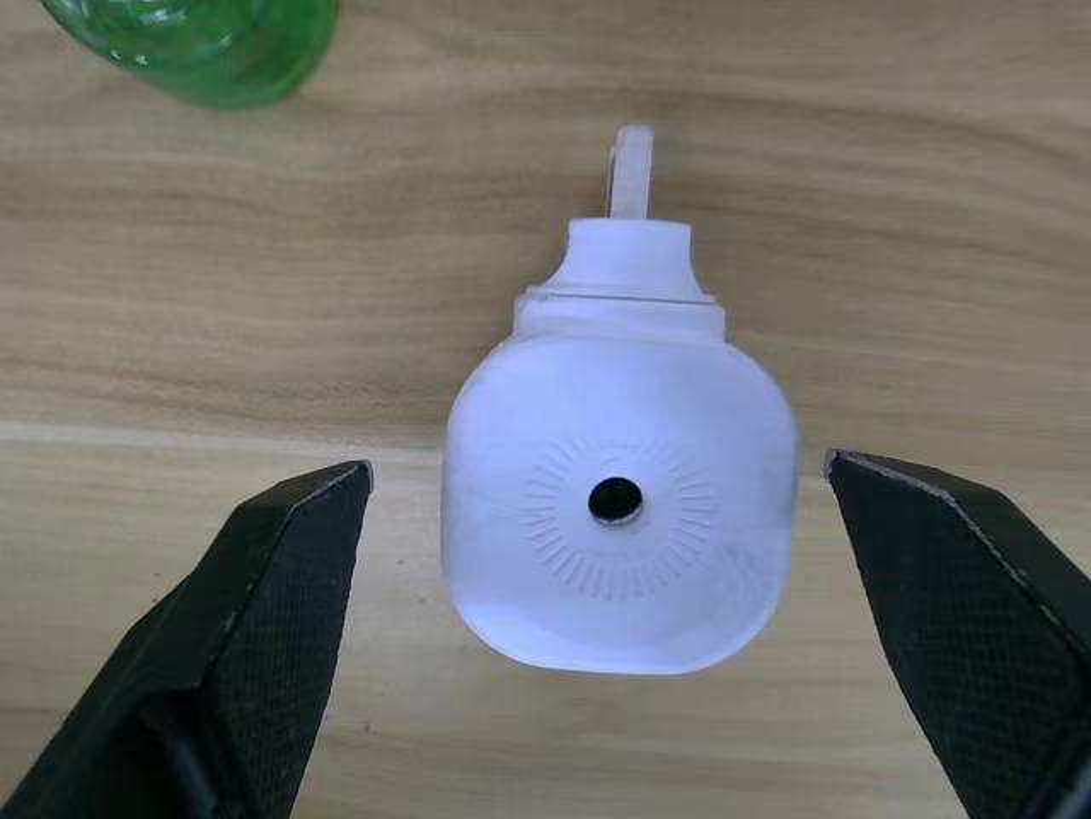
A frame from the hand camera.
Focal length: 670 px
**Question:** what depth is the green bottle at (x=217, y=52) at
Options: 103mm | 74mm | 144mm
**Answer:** 103mm

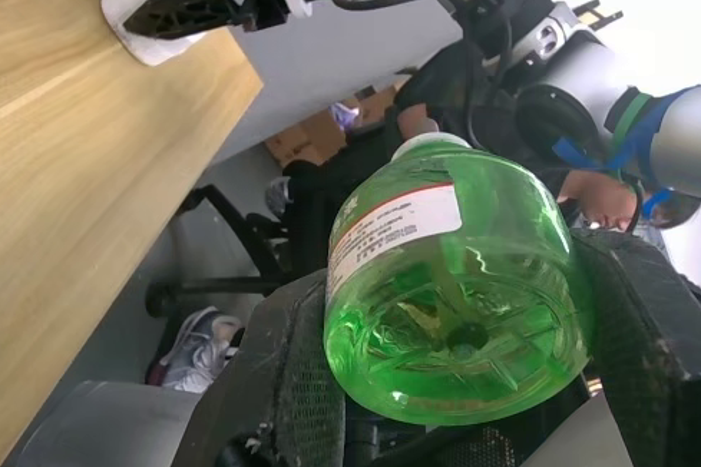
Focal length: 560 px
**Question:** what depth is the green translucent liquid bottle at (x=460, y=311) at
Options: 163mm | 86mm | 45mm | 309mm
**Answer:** 86mm

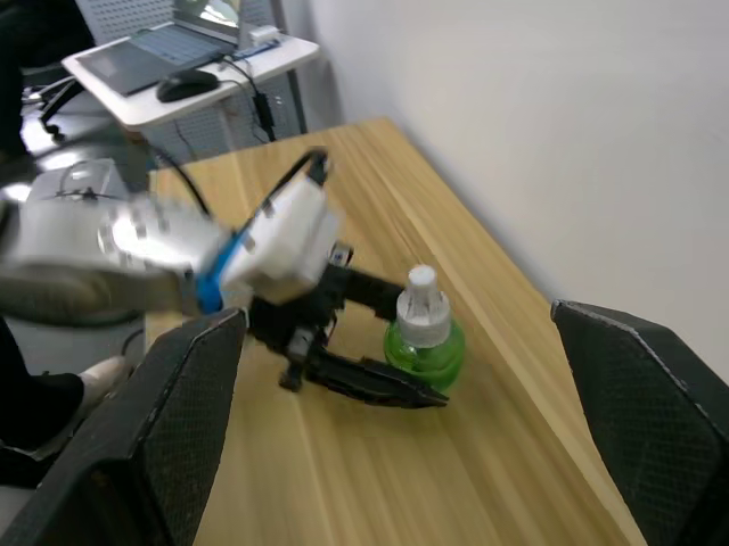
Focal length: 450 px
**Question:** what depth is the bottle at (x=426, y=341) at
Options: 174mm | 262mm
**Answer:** 262mm

